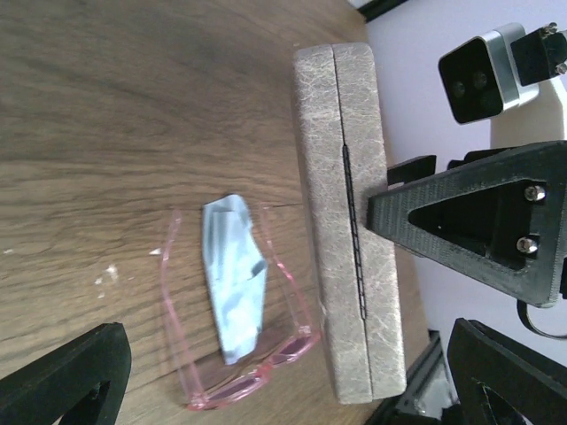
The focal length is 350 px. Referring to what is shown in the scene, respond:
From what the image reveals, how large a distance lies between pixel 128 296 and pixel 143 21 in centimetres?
23.3

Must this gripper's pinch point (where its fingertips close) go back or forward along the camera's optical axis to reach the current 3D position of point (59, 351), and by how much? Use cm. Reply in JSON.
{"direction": "back", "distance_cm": 2.1}

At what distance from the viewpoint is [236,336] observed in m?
0.31

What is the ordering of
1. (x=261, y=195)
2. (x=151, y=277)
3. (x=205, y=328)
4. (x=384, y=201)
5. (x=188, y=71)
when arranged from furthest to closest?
(x=261, y=195), (x=188, y=71), (x=205, y=328), (x=151, y=277), (x=384, y=201)

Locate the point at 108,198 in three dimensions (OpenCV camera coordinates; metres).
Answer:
(-0.129, -0.012, 0.248)

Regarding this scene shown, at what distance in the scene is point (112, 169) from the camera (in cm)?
25.5

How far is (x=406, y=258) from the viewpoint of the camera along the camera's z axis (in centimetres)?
69.0

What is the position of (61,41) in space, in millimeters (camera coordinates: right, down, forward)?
(-159, -123, 242)

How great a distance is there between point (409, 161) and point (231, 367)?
228mm

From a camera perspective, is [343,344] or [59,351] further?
[343,344]

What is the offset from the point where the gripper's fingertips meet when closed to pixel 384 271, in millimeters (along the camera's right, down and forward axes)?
(41, -11, 54)

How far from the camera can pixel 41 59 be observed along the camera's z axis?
23.0cm

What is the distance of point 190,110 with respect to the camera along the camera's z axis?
0.32 meters

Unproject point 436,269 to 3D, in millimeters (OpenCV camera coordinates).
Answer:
(317, 115, 734)

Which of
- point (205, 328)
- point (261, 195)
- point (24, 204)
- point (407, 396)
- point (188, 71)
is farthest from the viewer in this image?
point (407, 396)

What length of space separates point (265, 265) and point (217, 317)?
0.08 m

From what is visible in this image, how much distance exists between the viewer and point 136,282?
0.832 ft

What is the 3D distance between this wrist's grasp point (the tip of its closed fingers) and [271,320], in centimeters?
27.2

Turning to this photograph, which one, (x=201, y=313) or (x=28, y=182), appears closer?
(x=28, y=182)

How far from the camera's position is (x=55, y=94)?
233mm

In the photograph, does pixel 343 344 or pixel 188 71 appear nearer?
pixel 343 344

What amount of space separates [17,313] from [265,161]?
26.7 cm

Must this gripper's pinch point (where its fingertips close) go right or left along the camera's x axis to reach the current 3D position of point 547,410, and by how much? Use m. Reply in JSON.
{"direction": "right", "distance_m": 0.045}

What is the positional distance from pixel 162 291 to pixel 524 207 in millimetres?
240

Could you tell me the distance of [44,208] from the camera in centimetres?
21.5

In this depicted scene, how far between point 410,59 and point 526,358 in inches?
31.19

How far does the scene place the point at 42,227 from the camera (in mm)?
212
